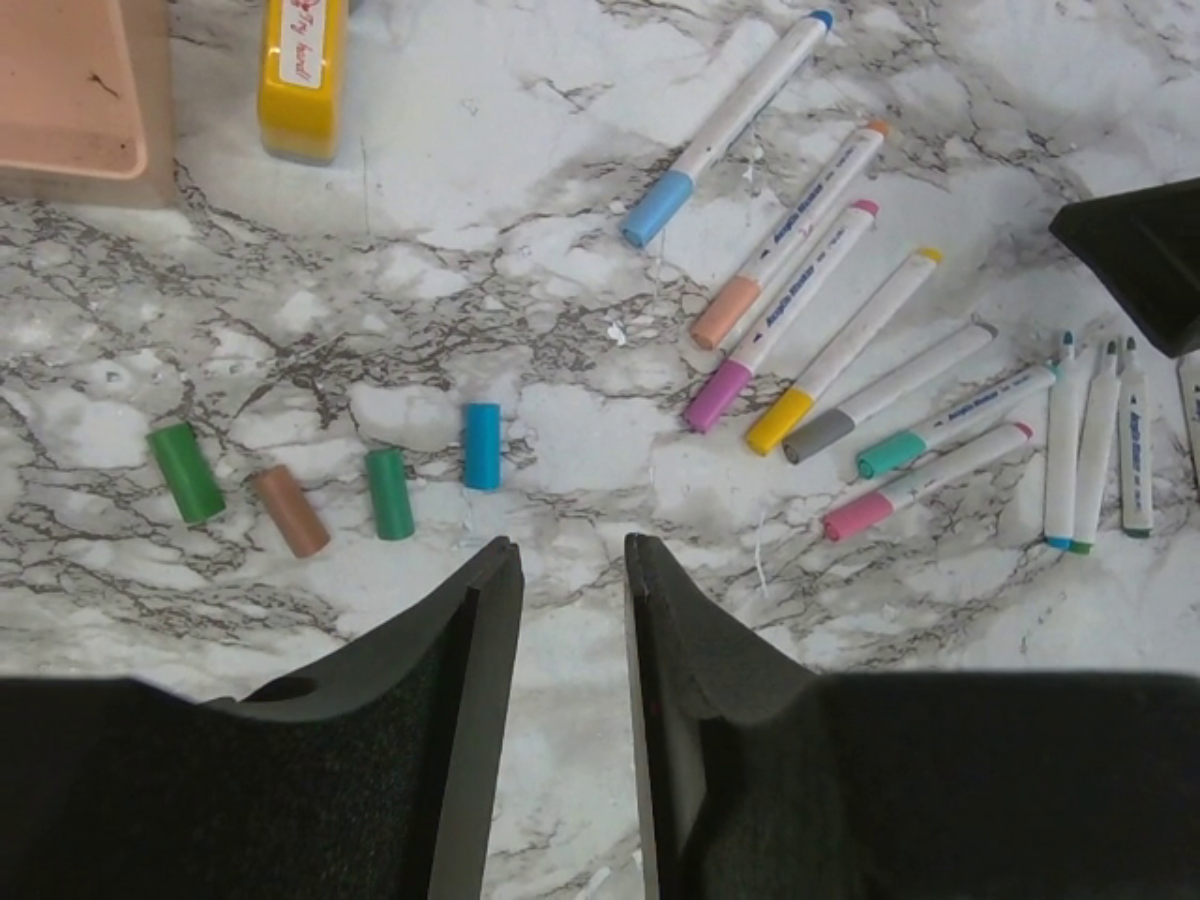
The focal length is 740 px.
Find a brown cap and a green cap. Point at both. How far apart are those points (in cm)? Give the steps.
Brown cap: at (276, 488), depth ≈ 23.5 cm
Green cap: at (385, 464), depth ≈ 24.7 cm
Offset in the image plane ≈ 3.3 cm
Depth offset = 24.7 - 23.5 = 1.2 cm
Straight-line distance = √(offset in the image plane² + depth offset²) = √(3.3² + 1.2²) = 3.5 cm
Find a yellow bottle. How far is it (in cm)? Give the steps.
Position in the image: (302, 70)
Edges: (259, 76), (341, 83)
Size in the image = √((341 - 259)² + (83 - 76)²) = 82 px
Actual size ≈ 2.0 cm
Depth = focal length × actual size / size in the image = 740 × 2.0 / 82 = 18.0 cm
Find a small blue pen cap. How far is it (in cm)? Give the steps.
Position in the image: (480, 477)
Edges: (482, 404), (482, 490)
Size in the image = 490 - 404 = 86 px
Actual size ≈ 3.0 cm
Depth = focal length × actual size / size in the image = 740 × 3.0 / 86 = 25.8 cm
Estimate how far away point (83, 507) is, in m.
0.223
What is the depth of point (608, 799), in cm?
30.7
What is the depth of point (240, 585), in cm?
24.3
